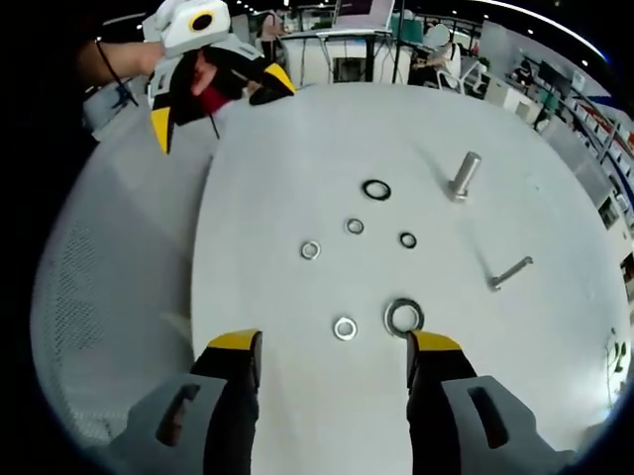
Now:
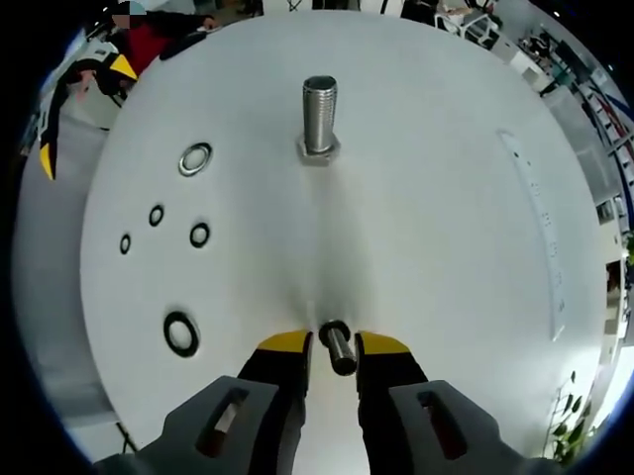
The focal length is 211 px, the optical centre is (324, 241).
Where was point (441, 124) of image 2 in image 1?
[498, 176]
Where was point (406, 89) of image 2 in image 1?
hidden
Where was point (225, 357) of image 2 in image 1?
[444, 328]
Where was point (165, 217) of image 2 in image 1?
[364, 229]
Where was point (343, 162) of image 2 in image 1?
[468, 201]
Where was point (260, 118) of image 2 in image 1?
[409, 169]
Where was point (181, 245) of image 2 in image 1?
[390, 250]
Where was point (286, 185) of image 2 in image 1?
[448, 213]
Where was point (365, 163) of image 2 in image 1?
[477, 202]
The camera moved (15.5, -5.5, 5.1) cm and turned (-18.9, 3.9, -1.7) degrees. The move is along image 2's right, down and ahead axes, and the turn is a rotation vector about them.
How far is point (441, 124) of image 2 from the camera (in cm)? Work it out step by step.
Match in image 1: (498, 176)
Lens distortion: too large to triangulate
Estimated depth ~ 16.8 cm
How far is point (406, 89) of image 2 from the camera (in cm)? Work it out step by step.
Match in image 1: hidden, so can't triangulate
Estimated depth ~ 17.8 cm
